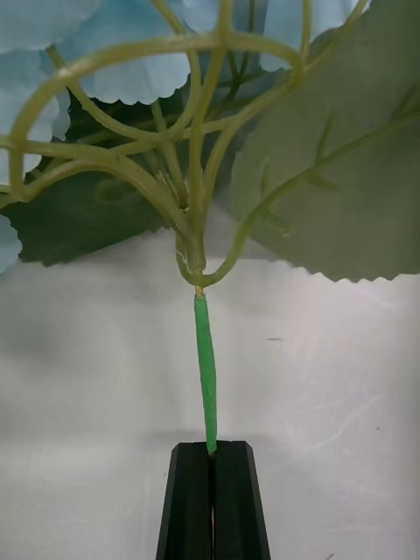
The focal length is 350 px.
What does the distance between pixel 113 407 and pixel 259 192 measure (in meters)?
0.084

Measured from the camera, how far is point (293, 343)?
0.111m

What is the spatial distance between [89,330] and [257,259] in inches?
2.32

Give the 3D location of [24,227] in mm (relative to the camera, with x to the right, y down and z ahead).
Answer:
(-57, -17, 108)

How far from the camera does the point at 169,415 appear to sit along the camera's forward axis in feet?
0.376

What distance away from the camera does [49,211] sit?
0.351 feet

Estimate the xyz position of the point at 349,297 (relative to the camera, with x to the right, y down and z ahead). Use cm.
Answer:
(4.6, 0.5, 10.9)

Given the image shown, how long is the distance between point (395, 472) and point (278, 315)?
68mm

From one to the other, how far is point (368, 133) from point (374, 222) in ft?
0.086

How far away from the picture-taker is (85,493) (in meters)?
0.118

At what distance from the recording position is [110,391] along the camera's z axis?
0.374ft

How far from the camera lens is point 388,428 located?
11.3 centimetres

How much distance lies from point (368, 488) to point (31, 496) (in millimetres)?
116

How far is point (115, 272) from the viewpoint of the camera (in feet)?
0.361

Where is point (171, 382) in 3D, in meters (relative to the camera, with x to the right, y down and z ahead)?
(-0.011, 0.034, 0.113)

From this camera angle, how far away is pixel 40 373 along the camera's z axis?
0.114m

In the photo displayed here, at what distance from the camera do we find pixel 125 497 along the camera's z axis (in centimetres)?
11.8
